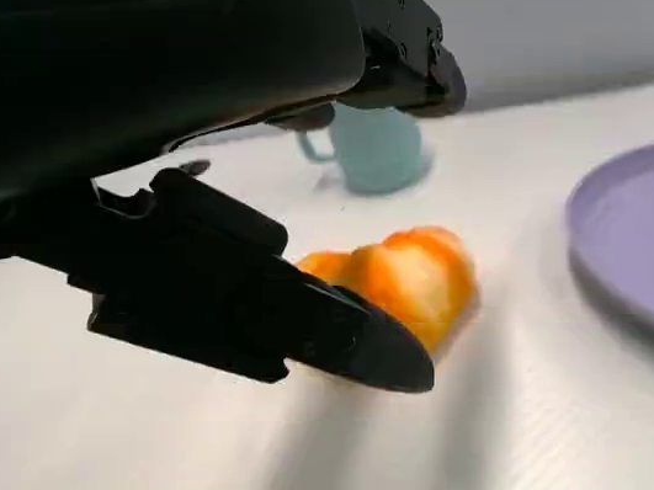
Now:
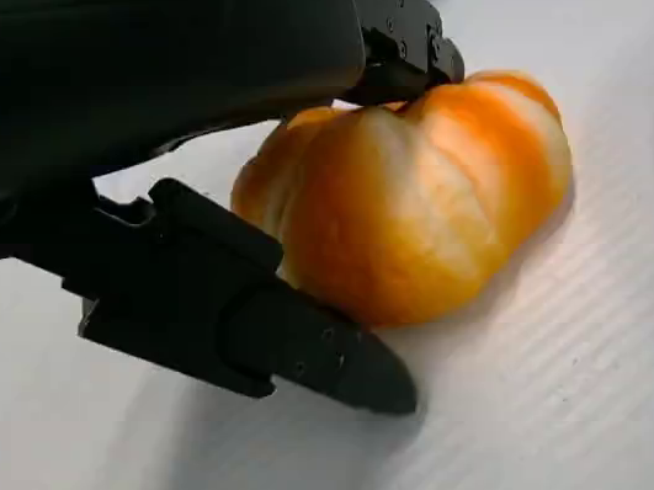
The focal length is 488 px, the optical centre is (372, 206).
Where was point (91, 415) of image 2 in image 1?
[172, 441]
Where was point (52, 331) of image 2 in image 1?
[120, 394]
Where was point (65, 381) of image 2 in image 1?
[141, 424]
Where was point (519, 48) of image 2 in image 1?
[458, 215]
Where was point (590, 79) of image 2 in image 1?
[500, 232]
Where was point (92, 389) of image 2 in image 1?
[169, 425]
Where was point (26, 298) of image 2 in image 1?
[86, 375]
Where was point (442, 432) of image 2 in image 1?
[436, 410]
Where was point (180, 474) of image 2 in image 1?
[257, 463]
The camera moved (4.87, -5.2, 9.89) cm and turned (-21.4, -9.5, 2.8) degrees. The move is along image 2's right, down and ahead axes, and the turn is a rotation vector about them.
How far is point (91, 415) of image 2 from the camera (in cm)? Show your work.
Same point in image 1: (172, 441)
Lens distortion: small
Without the rotation = (172, 441) rotated by (21.4, 9.5, -2.8) degrees = (282, 243)
Disparity in x = 282 − 91 = 191 px
Pixels from centre = 282 − 372 = -90 px
Depth = (focal length × move right − pixels from centre × move ahead) / disparity = (488 × 4.87 − (-90) × 9.89) / 191 = (2376.56 − (-890.1)) / 191 = 3266.66 / 191 = 17.1 cm
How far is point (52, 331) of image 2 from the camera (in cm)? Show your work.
Same point in image 1: (120, 394)
Lens distortion: small
Without the rotation = (120, 394) rotated by (21.4, 9.5, -2.8) degrees = (233, 206)
Disparity in x = 233 − 52 = 181 px
Pixels from centre = 233 − 372 = -139 px
Depth = (focal length × move right − pixels from centre × move ahead) / disparity = (488 × 4.87 − (-139) × 9.89) / 181 = (2376.56 − (-1374.71)) / 181 = 3751.27 / 181 = 20.7 cm
